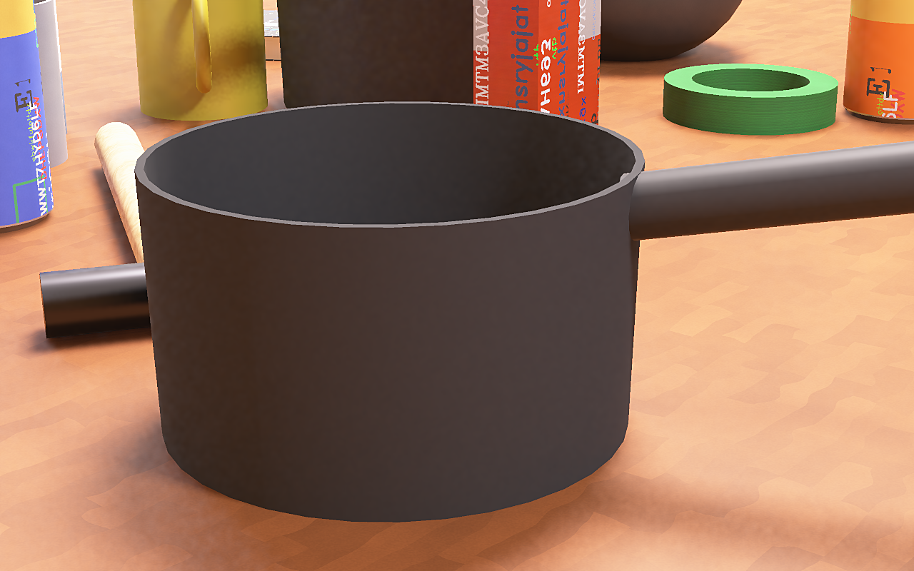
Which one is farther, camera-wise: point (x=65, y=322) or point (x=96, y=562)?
Point (x=65, y=322)

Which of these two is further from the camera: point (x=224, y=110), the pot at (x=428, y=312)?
Point (x=224, y=110)

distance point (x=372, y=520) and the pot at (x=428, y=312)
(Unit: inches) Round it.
3 inches

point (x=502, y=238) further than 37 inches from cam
No

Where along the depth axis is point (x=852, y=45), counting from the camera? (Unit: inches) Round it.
38 inches

